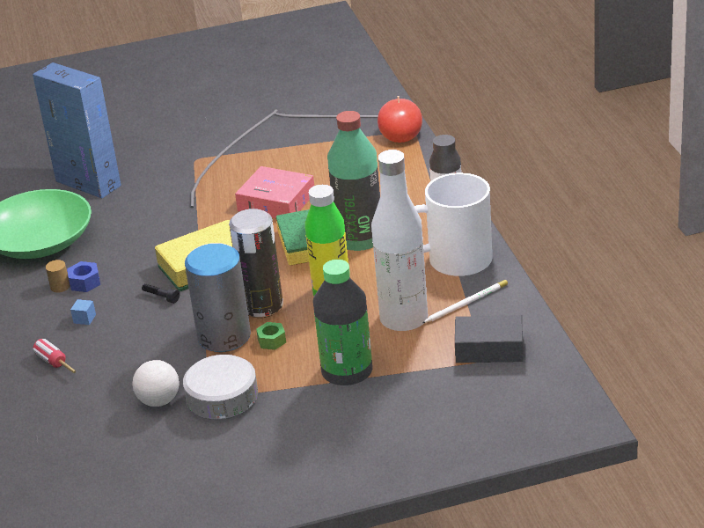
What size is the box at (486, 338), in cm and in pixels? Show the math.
Real size ≈ 7.8 cm
Edge pixels: (455, 339), (522, 338)
Size in the image = sqrt((522 - 455)^2 + (339 - 338)^2) = 67 px
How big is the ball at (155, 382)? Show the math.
Real size ≈ 5.2 cm
Edge pixels: (139, 399), (171, 367)
Size in the image = sqrt((171 - 139)^2 + (399 - 367)^2) = 45 px
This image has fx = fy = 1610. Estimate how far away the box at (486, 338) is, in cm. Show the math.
Depth = focal length * real size / size in the image = 1610 * 7.8 / 67 = 187.4 cm
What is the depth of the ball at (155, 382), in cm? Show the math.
Depth = focal length * real size / size in the image = 1610 * 5.2 / 45 = 186.0 cm
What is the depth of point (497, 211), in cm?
375.1
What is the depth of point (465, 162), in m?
3.94
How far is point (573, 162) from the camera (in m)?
3.90
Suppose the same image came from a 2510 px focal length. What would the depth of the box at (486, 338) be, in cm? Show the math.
Depth = focal length * real size / size in the image = 2510 * 7.8 / 67 = 292.2 cm
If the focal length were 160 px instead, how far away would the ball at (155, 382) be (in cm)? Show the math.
Depth = focal length * real size / size in the image = 160 * 5.2 / 45 = 18.5 cm
